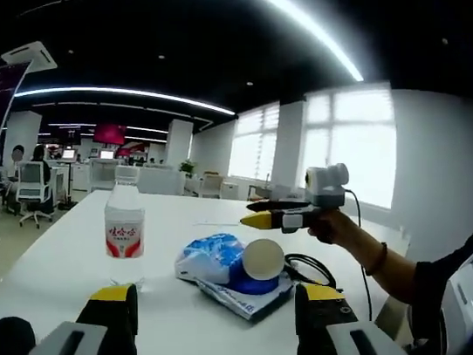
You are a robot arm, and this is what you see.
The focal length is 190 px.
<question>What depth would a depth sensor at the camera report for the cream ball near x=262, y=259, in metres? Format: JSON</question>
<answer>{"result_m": 0.298}</answer>
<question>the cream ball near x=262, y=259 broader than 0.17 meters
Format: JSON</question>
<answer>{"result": false}</answer>
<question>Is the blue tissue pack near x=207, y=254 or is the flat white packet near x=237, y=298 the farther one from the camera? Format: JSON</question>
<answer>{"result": "blue tissue pack"}</answer>
